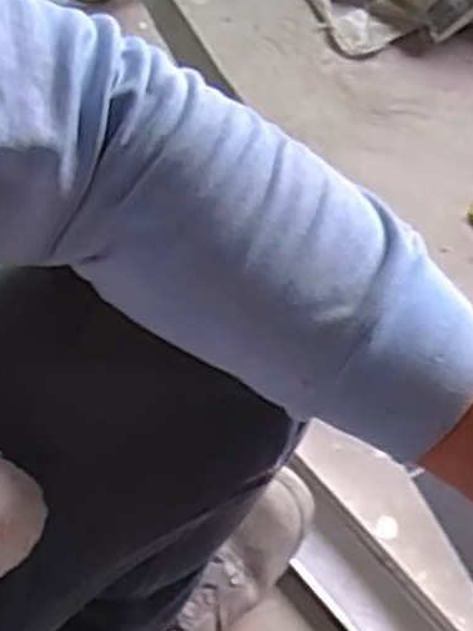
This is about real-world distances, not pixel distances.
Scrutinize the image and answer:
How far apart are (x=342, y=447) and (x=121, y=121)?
590 mm

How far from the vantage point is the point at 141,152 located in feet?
1.041

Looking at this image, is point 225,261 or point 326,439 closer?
point 225,261

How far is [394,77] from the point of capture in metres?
1.078

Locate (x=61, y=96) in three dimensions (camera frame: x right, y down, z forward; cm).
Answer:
(-6.2, -7.7, 30.3)

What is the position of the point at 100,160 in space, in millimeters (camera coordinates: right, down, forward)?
(-50, -57, 318)

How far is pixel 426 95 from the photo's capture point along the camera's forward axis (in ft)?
3.458

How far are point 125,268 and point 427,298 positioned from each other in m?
0.116

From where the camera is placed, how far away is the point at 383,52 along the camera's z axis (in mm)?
1094

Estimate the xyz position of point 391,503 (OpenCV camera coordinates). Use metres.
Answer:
(0.148, 0.181, 0.825)

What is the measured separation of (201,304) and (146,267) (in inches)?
1.02

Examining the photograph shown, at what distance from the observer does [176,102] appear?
0.322m

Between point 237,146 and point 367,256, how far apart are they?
2.46 inches

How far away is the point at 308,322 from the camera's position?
0.316m

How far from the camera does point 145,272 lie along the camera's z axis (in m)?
0.336

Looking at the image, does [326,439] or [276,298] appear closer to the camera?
[276,298]

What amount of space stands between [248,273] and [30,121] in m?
0.094

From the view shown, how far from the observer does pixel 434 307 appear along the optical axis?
0.323m

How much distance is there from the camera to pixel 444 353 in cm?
31.5

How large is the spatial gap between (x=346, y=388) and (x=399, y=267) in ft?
0.158
